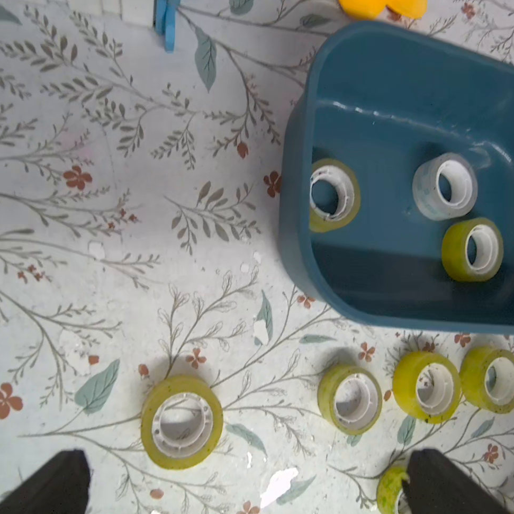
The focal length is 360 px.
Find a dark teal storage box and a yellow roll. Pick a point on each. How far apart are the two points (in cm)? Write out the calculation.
Dark teal storage box: at (404, 99), depth: about 27.0 cm
Yellow roll: at (432, 408), depth: about 27.5 cm
Gap across the image: about 22.3 cm
Depth gap = 27.5 - 27.0 = 0.5 cm
Straight-line distance = sqrt(gap across the image^2 + depth gap^2) = sqrt(22.3^2 + 0.5^2) = 22.3 cm
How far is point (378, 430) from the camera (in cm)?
27.8
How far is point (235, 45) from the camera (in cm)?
25.8
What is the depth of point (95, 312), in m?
0.223
